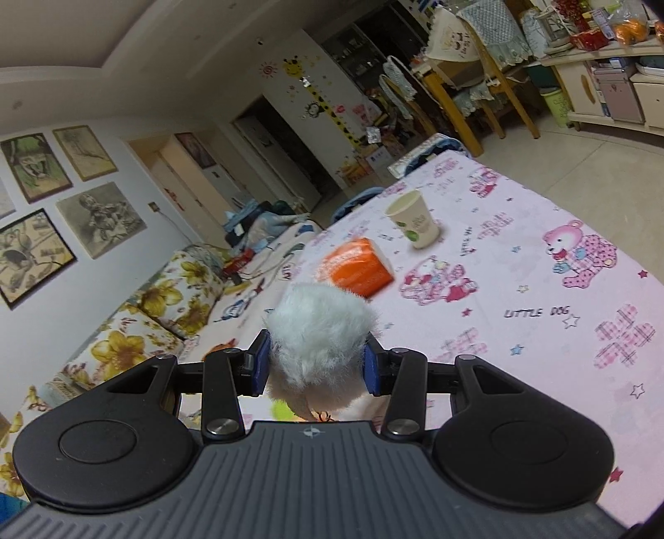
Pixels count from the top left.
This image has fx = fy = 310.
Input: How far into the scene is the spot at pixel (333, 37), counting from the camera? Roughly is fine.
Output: 309 cm
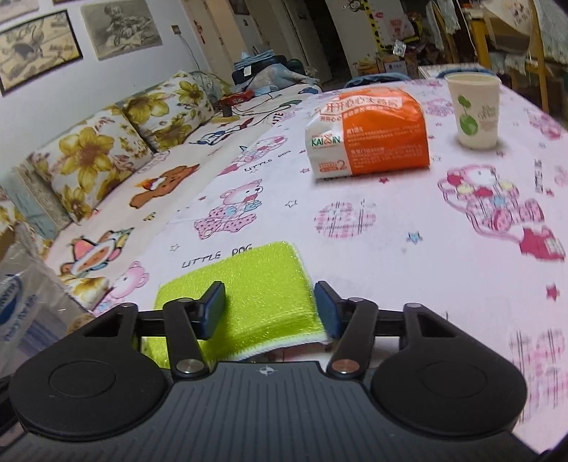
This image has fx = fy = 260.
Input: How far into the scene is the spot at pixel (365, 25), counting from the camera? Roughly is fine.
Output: 238 cm
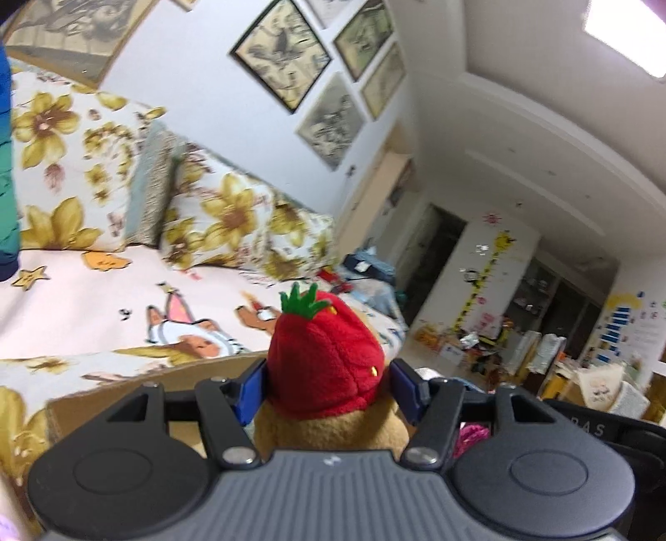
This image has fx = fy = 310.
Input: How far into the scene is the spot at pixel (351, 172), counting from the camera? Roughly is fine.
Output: 188 cm
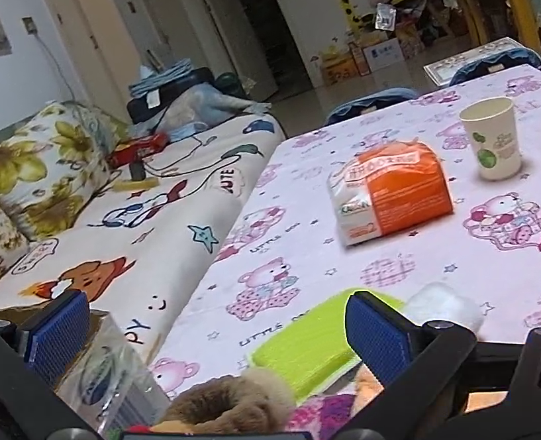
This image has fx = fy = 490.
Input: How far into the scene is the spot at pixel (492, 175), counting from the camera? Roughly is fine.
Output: 42 cm
